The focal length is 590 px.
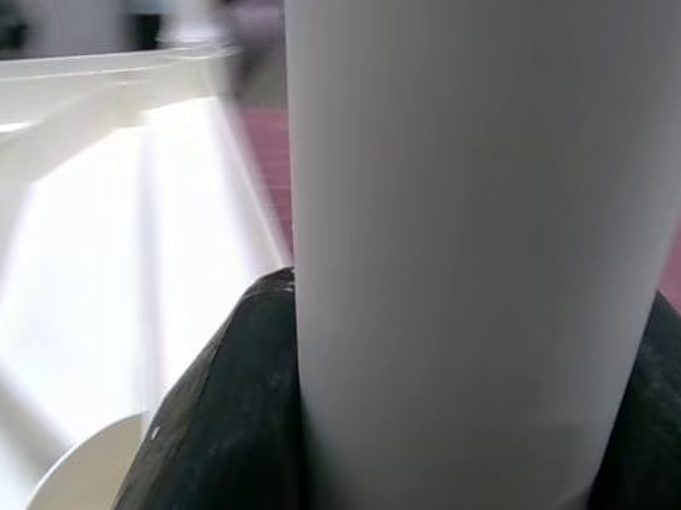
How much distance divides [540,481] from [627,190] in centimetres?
3.2

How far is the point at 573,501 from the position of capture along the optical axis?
0.218 feet

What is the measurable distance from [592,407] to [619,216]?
0.80 inches

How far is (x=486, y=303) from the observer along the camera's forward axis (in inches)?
2.07

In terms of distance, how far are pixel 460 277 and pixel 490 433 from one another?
0.055 ft

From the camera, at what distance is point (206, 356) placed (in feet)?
0.218

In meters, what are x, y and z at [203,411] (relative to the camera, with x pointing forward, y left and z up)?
(0.060, 0.014, -0.016)

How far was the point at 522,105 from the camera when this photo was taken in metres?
0.048

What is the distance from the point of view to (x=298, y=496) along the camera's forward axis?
0.068 meters

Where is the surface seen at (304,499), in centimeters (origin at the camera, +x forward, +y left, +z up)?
(7.1, 0.4, -2.9)

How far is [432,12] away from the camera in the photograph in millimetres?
47

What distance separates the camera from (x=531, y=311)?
0.172 ft

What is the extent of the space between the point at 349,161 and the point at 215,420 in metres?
0.029

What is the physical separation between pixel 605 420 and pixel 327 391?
29 millimetres

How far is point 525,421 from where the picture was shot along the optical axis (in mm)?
57

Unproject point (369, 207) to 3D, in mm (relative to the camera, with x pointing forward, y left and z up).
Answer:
(53, -3, 4)

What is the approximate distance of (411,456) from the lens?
0.060 meters
